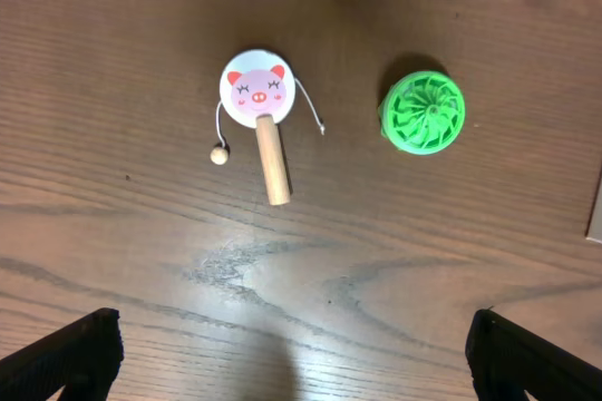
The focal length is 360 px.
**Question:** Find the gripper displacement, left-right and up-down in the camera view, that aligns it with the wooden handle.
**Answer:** 13 mm to the left, then 7 mm up.

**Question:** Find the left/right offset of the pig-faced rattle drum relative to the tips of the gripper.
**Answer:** 20 mm to the left.

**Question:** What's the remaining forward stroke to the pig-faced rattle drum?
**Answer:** 174 mm.

